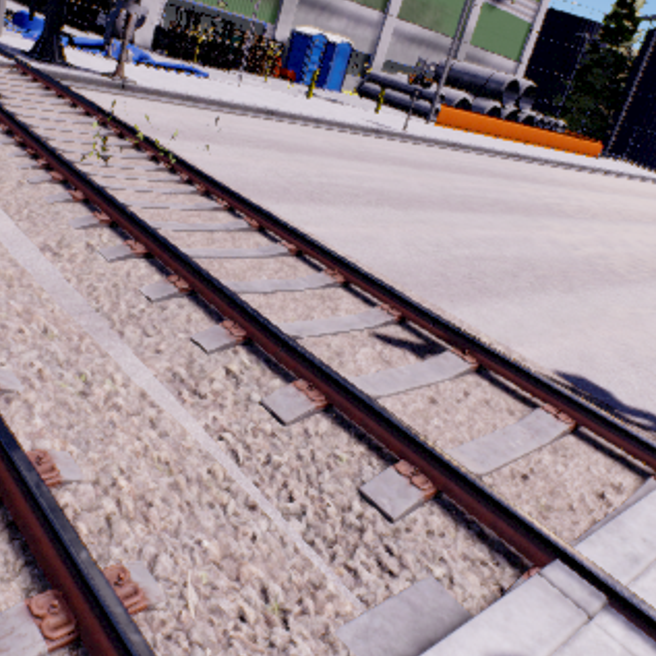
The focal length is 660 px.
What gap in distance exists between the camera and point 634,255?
15.6 metres

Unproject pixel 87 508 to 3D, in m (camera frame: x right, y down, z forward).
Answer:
(-1.23, 0.90, 3.48)

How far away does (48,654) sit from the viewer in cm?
273

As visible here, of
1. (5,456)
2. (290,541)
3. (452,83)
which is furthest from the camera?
(452,83)

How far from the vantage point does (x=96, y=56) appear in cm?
1998

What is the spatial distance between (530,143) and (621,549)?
3860 cm

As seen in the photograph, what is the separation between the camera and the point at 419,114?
36.9m

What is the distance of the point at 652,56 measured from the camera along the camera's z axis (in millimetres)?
61754

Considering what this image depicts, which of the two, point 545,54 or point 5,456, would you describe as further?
point 545,54

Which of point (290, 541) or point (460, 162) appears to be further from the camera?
point (460, 162)

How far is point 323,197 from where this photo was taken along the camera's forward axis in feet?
39.6

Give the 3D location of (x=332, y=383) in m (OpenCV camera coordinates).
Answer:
(0.03, 0.40, 5.08)

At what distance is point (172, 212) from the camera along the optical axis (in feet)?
27.7

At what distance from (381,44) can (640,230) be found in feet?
83.0

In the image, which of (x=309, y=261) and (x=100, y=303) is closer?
(x=100, y=303)

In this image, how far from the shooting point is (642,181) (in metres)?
40.6

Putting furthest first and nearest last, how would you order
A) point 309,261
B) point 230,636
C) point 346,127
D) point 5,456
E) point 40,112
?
1. point 346,127
2. point 40,112
3. point 309,261
4. point 5,456
5. point 230,636

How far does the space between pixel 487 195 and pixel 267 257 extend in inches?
455

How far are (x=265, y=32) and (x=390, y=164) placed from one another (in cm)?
2014

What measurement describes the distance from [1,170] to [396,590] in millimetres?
7122

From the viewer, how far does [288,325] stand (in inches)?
245

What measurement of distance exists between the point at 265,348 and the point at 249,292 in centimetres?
135

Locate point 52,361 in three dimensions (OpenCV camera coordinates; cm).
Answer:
(-194, 21, 468)
